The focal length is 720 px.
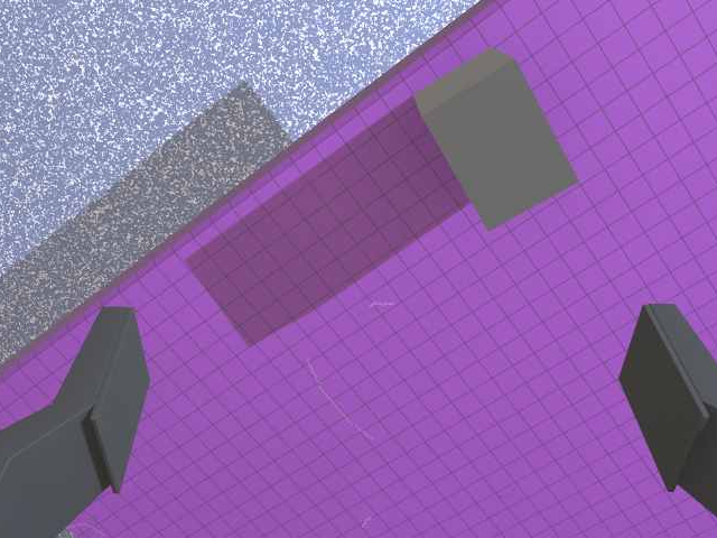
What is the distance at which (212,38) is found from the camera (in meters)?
0.863

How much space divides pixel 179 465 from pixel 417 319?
0.346 ft

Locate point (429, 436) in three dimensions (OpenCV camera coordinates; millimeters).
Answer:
(25, 60, 259)

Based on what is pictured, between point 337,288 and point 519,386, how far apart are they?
0.072 meters

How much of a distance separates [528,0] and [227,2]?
71.6 centimetres

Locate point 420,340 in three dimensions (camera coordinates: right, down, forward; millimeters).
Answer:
(21, 24, 244)

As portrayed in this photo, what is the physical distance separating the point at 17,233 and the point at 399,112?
88.1 cm

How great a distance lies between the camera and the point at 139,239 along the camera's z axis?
37.77 inches

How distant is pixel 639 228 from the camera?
0.751ft

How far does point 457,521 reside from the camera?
0.894 feet

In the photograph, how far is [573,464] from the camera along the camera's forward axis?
0.262 metres

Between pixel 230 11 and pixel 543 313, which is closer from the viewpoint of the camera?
pixel 543 313

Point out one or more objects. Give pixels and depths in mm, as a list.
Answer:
- block (495, 137): 182 mm

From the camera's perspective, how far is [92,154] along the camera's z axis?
91.7cm

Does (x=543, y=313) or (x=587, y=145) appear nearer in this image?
(x=587, y=145)

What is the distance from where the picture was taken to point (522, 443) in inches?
10.20

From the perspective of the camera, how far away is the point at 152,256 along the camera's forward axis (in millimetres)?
245
